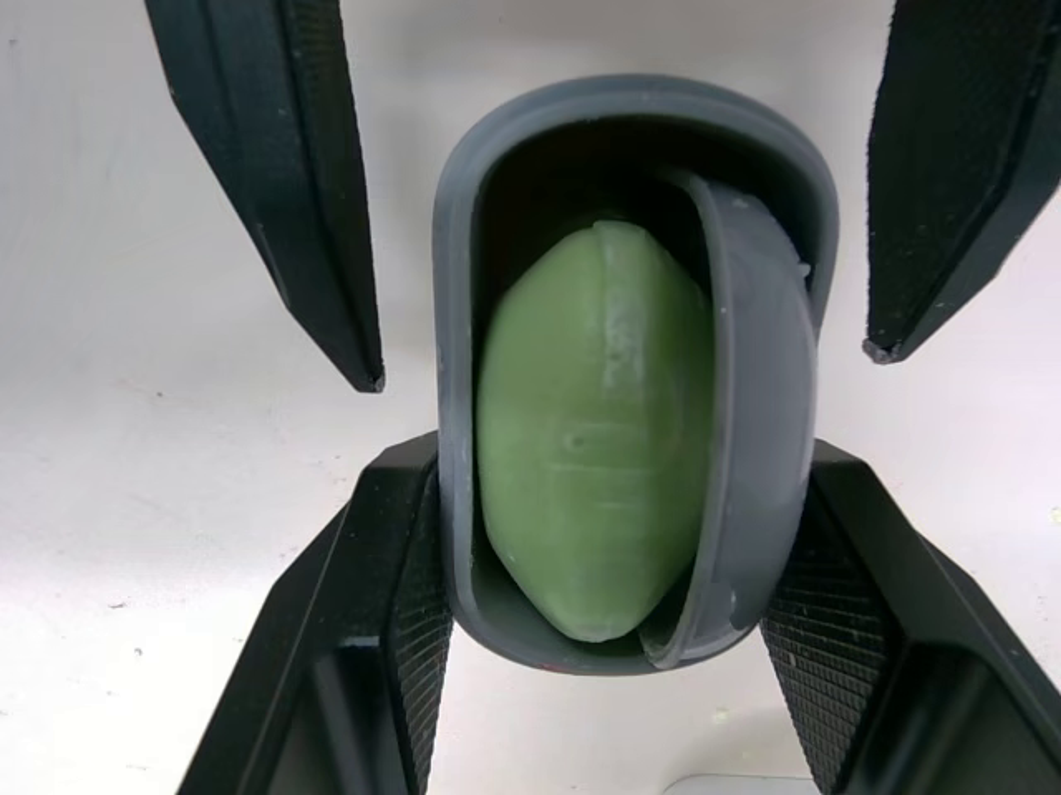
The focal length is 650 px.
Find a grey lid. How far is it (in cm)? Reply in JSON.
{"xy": [755, 399], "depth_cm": 6.0}
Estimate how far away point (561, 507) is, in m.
0.063
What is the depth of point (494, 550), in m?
0.071
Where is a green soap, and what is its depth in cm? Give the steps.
Pixel: (579, 431)
Opposite edges: (595, 222), (595, 641)
Apparent span = 641 − 222 = 419 px
Physical span ≈ 4.3 cm
Distance from the camera = focal length × physical span ÷ apparent span = 650 × 4.3 ÷ 419 = 6.7 cm
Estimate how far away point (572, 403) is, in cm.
6.1
